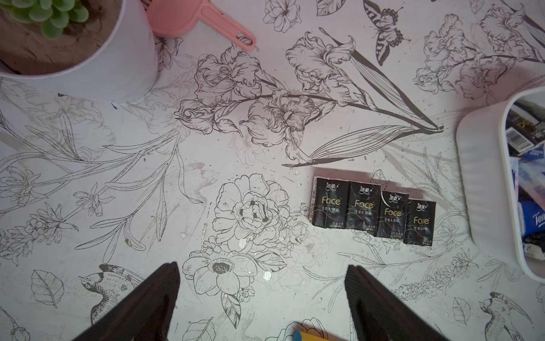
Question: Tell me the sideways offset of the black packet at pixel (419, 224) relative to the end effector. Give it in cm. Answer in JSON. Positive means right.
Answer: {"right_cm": 22.1}

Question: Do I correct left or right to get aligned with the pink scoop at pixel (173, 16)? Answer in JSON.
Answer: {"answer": "left"}

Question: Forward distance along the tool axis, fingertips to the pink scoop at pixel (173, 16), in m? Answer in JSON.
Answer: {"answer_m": 0.238}

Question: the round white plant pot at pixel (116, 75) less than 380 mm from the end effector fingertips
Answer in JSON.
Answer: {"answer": true}

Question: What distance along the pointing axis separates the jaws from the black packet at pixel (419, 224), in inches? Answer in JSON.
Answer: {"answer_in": 5.8}

